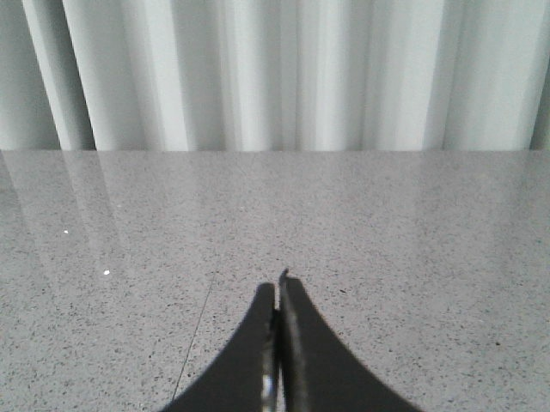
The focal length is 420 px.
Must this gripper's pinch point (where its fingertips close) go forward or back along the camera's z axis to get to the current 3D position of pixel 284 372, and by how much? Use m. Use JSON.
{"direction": "back", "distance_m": 0.021}

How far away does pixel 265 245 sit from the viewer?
1.495ft

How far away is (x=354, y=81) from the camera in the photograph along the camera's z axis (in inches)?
25.87

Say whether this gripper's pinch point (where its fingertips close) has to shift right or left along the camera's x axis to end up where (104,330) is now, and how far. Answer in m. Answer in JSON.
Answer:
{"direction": "left", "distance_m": 0.141}

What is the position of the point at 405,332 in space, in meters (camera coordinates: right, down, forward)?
(0.106, 0.109, 0.340)

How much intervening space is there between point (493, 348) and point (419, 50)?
0.451 meters

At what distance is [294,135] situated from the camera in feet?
2.356

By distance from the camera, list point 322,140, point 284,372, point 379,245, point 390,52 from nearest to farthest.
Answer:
point 284,372
point 379,245
point 390,52
point 322,140

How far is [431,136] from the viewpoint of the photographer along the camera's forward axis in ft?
2.282

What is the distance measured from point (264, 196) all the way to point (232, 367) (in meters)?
0.488

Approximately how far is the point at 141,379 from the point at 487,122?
2.060ft

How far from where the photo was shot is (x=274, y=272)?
1.353 ft

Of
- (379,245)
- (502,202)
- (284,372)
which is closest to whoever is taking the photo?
(284,372)

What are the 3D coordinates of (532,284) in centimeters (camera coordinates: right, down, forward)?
(23.7, 8.1, 38.9)

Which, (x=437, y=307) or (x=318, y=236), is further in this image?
(x=318, y=236)

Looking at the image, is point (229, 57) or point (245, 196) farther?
point (229, 57)

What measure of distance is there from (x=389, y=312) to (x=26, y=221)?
0.432 m

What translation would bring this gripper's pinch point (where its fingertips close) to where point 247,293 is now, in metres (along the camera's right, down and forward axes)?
(-0.025, 0.057, 0.270)

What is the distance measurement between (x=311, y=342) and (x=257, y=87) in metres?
0.614

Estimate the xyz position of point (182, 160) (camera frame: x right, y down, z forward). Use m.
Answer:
(-0.145, -0.058, 0.683)

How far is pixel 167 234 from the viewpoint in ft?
1.577

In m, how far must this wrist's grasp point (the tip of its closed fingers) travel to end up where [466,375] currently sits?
0.248

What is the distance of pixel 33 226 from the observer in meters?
0.508

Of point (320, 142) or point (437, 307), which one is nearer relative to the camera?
point (437, 307)

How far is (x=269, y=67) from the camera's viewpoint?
653 millimetres

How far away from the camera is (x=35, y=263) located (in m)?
0.440

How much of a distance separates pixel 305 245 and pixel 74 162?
43.5 centimetres
